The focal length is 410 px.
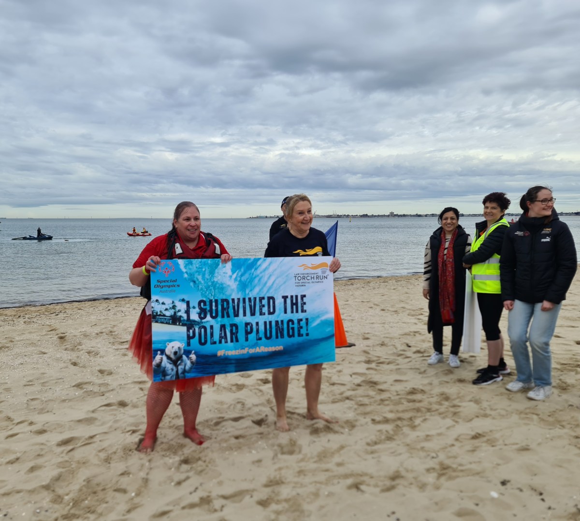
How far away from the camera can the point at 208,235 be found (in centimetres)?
370

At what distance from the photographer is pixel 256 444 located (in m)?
3.58

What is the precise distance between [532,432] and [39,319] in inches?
402

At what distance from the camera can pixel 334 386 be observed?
4930mm

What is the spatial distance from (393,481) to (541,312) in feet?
8.03

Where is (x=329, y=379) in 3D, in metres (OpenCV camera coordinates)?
(0.50, 1.50, 5.15)

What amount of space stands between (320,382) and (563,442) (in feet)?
6.87

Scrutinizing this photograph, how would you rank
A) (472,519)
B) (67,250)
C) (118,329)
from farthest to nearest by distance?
(67,250) → (118,329) → (472,519)

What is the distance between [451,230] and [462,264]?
0.47 metres

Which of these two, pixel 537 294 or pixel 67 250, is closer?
pixel 537 294

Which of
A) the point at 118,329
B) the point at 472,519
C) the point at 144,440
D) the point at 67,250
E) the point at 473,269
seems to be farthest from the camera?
the point at 67,250

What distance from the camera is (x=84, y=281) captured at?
18594 mm

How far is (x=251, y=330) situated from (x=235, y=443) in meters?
1.01

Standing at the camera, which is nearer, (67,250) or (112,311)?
(112,311)

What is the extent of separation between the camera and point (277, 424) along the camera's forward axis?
3.84m

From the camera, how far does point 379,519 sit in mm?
2609

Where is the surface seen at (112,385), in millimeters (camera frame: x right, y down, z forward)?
(-2201, 1548, 5070)

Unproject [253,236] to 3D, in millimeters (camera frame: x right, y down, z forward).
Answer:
(-6821, -4624, 77500)

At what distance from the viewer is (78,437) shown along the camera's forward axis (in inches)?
147

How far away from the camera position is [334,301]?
3928 mm

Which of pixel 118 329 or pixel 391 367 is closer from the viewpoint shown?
pixel 391 367

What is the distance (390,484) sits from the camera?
293 cm

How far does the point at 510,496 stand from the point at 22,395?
16.6ft
